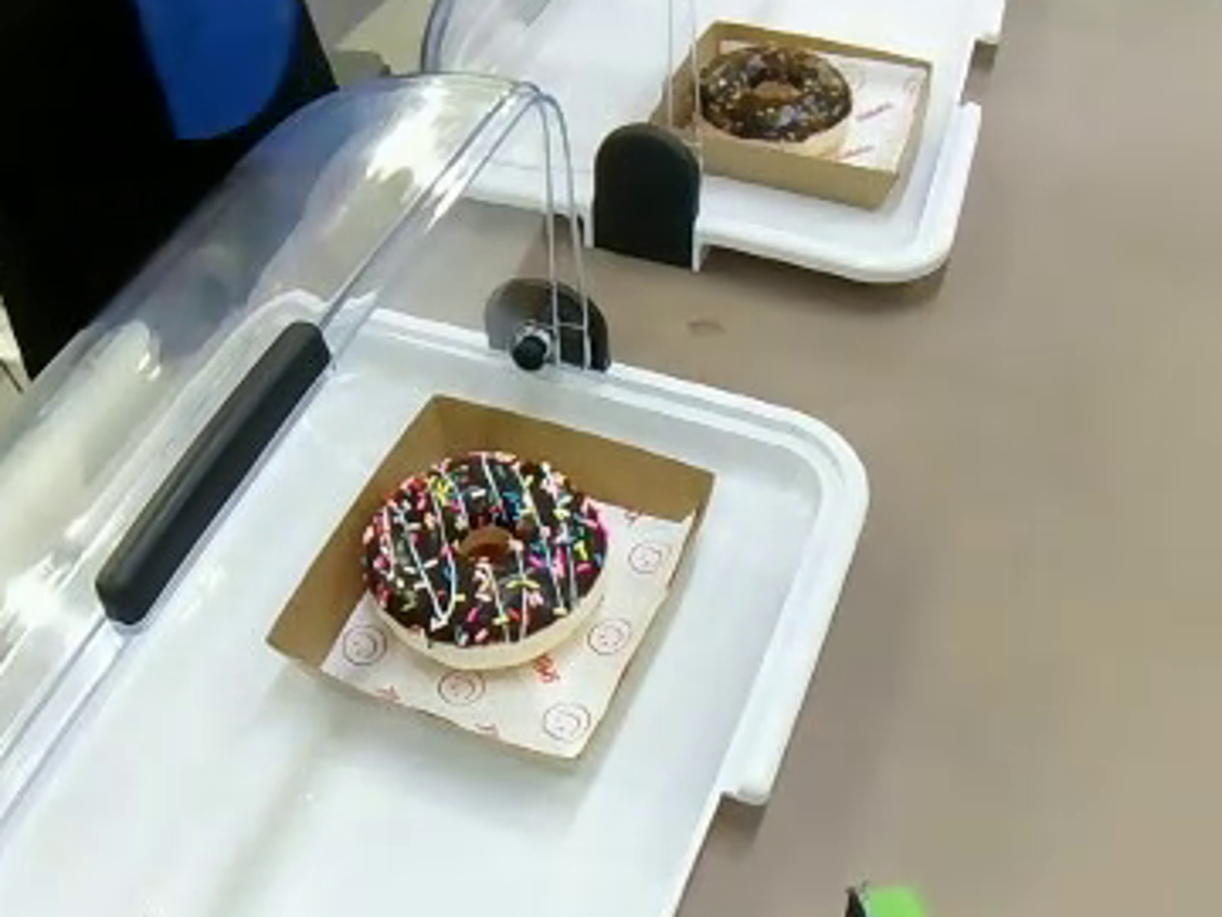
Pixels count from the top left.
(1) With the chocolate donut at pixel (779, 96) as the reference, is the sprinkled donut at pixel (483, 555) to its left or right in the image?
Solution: left
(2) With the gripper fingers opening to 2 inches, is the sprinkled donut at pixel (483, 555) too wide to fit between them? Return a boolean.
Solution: true
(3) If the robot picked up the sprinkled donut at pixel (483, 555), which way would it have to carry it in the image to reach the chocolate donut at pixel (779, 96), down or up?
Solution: up
